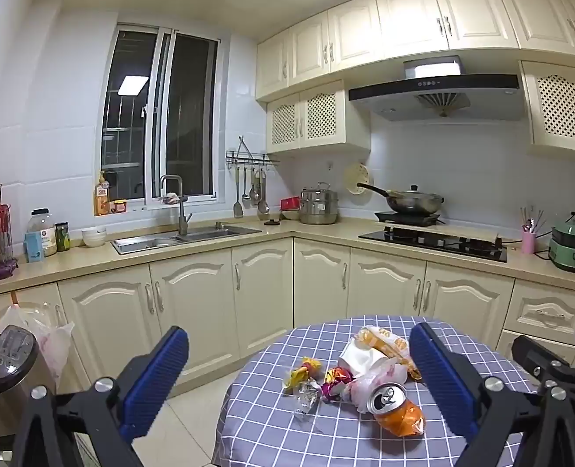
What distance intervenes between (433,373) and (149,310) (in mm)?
1213

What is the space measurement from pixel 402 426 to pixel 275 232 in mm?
1339

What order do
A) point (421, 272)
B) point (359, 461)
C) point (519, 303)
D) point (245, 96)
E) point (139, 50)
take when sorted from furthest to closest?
point (245, 96) → point (139, 50) → point (421, 272) → point (519, 303) → point (359, 461)

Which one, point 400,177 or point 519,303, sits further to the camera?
point 400,177

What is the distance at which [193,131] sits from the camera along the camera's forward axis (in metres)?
1.781

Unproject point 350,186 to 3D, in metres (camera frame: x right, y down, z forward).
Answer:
(0.458, -0.347, 1.923)

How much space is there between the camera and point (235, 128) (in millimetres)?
1931

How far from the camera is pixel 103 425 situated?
0.047 meters

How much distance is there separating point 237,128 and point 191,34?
90.7cm

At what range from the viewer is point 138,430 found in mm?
61

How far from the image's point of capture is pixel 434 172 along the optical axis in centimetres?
146.9

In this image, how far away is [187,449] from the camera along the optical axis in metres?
0.830

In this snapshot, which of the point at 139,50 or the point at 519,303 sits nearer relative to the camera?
the point at 519,303

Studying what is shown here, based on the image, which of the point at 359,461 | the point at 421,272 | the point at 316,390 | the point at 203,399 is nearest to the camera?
the point at 359,461

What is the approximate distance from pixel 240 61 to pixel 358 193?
1.424 metres

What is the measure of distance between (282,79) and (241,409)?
198.0cm

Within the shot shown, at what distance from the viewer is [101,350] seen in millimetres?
890

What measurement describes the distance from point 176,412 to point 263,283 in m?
0.868

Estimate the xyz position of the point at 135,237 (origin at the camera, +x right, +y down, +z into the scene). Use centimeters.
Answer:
(-90.7, 1.1, 142.8)

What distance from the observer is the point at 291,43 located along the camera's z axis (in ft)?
5.339

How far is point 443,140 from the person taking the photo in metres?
1.394

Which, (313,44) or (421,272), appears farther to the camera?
(313,44)

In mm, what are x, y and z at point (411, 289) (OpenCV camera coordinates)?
(560, 249, 1100)
